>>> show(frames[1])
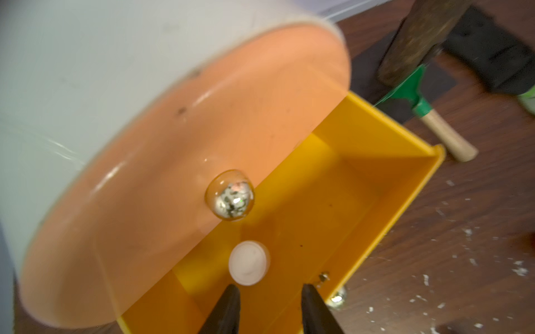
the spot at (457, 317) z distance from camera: 0.243 m
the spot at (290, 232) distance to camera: 0.194 m
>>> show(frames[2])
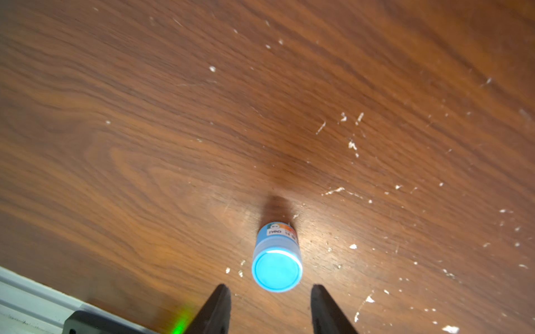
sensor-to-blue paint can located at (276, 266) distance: 0.117 m
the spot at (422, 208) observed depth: 0.139 m
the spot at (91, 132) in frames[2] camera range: 0.136 m
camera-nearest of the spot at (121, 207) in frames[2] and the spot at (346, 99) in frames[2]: The spot at (346, 99) in frames[2]
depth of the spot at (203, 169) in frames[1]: 0.066 m
